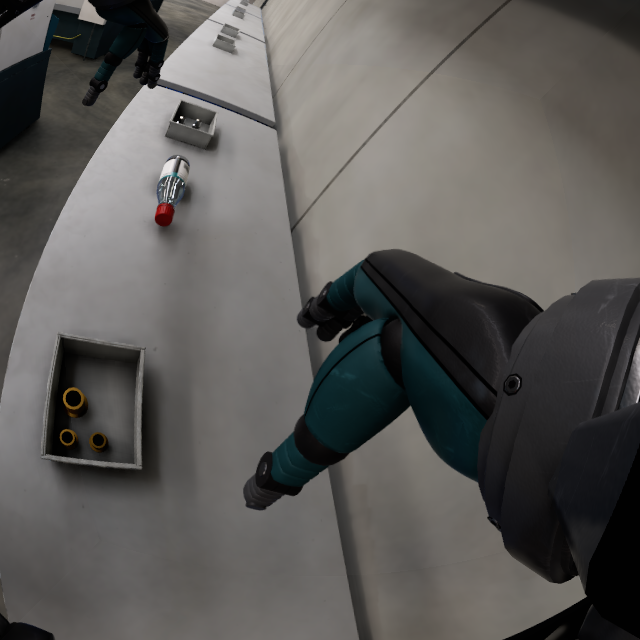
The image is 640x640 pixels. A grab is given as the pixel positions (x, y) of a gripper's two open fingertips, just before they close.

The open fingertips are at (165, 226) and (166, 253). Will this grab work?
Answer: No

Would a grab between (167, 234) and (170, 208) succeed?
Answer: Yes

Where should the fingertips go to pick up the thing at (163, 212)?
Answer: [[148, 215], [176, 223]]

